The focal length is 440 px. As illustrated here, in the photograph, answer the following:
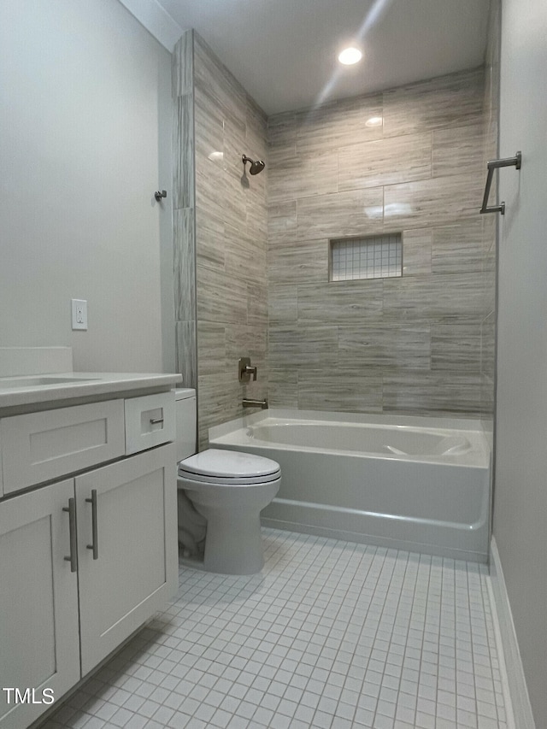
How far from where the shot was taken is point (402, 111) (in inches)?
105

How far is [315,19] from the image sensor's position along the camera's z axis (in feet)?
6.93

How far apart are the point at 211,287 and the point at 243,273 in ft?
1.38

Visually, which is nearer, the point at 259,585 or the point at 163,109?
the point at 259,585

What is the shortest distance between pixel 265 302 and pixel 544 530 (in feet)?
7.76

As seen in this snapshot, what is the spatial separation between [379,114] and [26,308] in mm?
2379

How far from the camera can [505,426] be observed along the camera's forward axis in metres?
1.48

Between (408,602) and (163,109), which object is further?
(163,109)

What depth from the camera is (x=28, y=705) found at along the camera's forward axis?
2.96 ft

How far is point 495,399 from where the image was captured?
174 centimetres

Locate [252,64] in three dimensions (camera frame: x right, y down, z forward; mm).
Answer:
(-118, -1689, 2457)

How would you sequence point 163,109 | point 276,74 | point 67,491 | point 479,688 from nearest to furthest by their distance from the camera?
point 67,491 < point 479,688 < point 163,109 < point 276,74

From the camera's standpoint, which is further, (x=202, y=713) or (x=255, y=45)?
(x=255, y=45)

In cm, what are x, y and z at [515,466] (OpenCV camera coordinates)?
(68, 29, 123)

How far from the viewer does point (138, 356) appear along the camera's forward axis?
6.57 feet

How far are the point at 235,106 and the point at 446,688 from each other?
9.43 feet

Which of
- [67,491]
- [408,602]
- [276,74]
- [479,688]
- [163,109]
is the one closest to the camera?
[67,491]

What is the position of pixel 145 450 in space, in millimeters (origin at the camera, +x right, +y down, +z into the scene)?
(-376, 254, 1283)

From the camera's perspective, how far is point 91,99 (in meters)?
1.73

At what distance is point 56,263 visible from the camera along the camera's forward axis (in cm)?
159

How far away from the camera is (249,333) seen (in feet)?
9.19

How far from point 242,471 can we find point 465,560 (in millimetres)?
1054

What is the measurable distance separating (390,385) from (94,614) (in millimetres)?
2088
